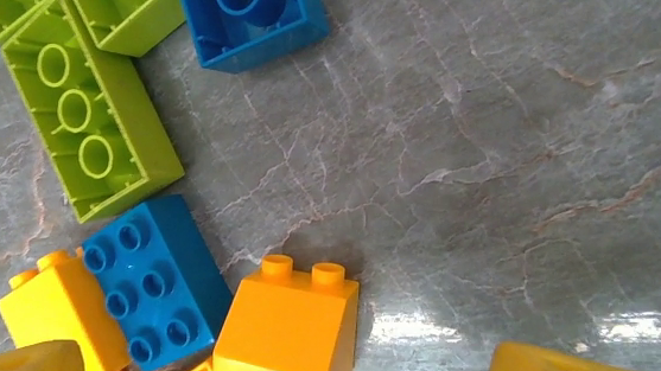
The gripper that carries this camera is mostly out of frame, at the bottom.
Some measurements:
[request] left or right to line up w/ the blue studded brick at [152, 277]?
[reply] Left
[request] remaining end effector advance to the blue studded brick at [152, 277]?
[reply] Around 0.047 meters
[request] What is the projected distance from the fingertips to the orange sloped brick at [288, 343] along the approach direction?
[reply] Around 0.021 meters
